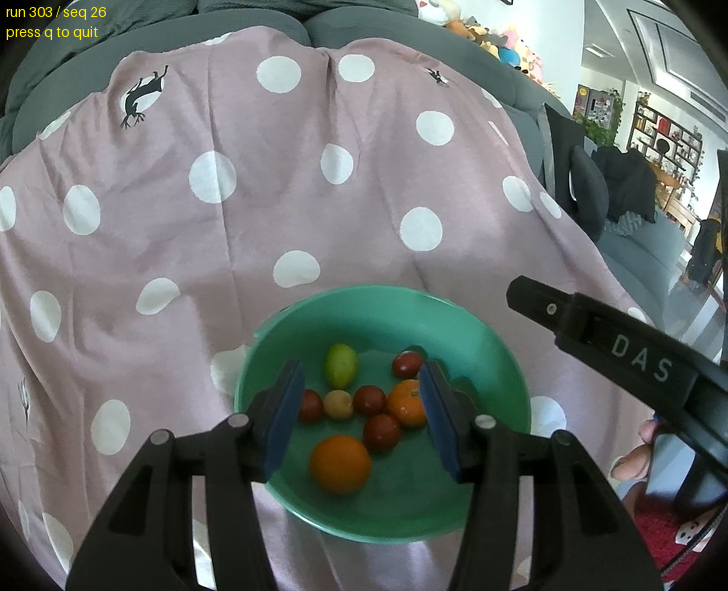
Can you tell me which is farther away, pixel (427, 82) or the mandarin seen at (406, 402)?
The more distant is pixel (427, 82).

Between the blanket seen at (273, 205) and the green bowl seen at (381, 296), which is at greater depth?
The more distant is the blanket.

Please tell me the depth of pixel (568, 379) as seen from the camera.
0.271 m or so.

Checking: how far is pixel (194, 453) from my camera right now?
About 0.062 m from the camera.

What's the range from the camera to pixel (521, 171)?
Roughly 0.397 m from the viewpoint.

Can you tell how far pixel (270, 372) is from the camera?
0.201 m or so.

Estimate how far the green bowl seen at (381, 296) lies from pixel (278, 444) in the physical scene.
About 0.189 m, straight-line.

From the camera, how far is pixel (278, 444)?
Around 0.076 m.

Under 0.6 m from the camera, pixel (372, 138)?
Yes

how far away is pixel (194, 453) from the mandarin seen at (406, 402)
Around 0.173 m.

